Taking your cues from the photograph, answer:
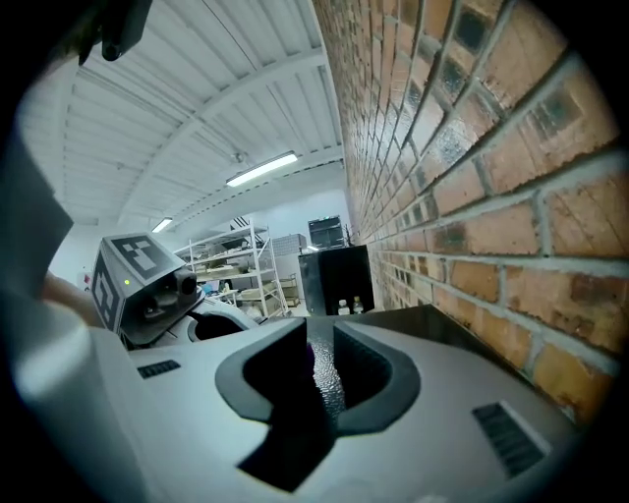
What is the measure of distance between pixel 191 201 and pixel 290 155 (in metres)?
3.086

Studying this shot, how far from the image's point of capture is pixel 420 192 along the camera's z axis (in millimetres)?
265

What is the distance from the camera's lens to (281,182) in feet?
9.907

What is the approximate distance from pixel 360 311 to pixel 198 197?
4113mm

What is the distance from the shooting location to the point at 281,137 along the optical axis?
186.7cm

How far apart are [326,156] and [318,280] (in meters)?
2.331

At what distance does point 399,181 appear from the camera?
0.359 metres

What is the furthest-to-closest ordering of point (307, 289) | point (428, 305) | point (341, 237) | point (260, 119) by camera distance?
point (341, 237), point (260, 119), point (307, 289), point (428, 305)

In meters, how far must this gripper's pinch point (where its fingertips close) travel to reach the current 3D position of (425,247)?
0.320

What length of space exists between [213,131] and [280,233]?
3.069 meters

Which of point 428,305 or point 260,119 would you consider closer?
point 428,305

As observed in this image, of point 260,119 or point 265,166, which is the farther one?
point 265,166

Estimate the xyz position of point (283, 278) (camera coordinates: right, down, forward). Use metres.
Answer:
(-0.875, 0.846, 3.909)

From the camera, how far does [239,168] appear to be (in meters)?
2.392

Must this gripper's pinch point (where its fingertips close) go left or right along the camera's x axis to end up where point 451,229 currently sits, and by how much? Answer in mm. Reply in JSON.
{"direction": "right", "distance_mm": 224}

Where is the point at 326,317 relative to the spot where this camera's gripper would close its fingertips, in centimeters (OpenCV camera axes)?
(3.0, 9.7, 19.1)

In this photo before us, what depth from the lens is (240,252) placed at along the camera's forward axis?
2577 mm

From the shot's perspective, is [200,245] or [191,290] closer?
[191,290]

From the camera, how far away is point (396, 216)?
0.455 meters

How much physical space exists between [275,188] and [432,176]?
10.755 ft

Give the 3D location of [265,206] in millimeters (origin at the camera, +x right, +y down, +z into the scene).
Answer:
(-1118, -909, 3154)

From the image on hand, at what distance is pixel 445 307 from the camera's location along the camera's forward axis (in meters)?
0.220

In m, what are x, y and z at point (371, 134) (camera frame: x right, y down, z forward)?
(0.214, -0.441, 0.473)

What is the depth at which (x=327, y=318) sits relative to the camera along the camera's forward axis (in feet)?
0.955

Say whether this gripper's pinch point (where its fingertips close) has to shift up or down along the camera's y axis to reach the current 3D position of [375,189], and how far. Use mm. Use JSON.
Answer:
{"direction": "up", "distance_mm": 332}

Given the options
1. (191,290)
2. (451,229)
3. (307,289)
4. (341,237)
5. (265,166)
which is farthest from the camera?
(341,237)

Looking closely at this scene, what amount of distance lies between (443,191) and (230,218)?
13.102ft
